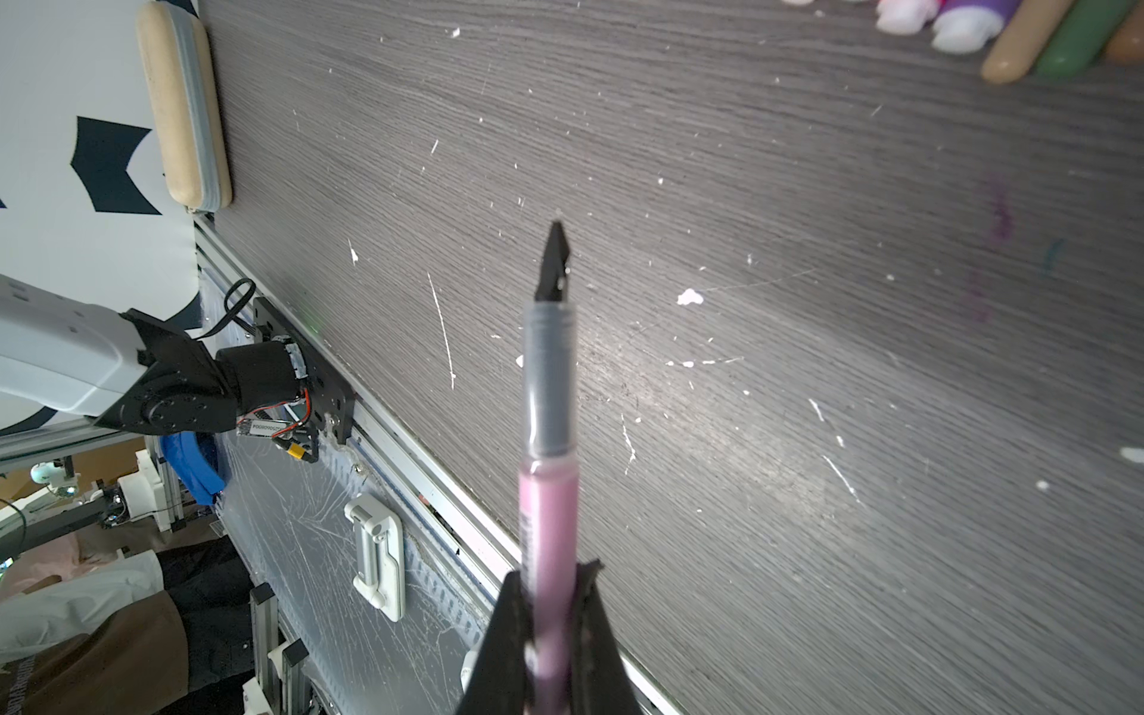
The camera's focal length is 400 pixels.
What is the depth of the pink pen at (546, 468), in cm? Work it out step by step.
Physical size ≈ 1.1 cm
Opposite edges: (521, 468), (578, 468)
Apparent size = 578 − 521 = 57 px
Depth = focal length × physical size / apparent size = 400 × 1.1 / 57 = 7.7 cm
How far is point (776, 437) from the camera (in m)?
0.168
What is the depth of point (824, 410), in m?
0.156
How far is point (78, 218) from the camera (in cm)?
47.2
